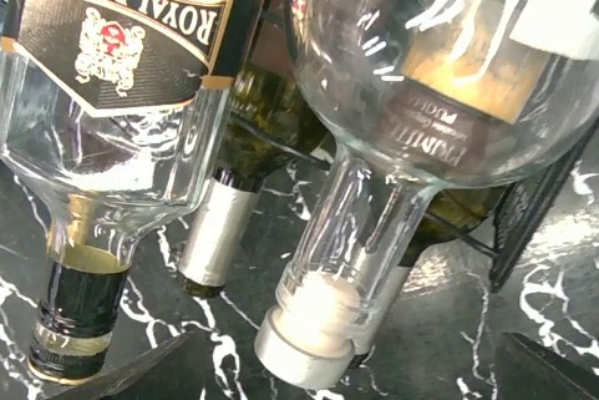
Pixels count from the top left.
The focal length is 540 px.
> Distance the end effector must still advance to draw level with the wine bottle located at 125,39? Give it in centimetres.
about 6.7 cm
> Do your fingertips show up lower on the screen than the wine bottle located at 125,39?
yes
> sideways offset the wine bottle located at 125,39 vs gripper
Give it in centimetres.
left 6.2 cm
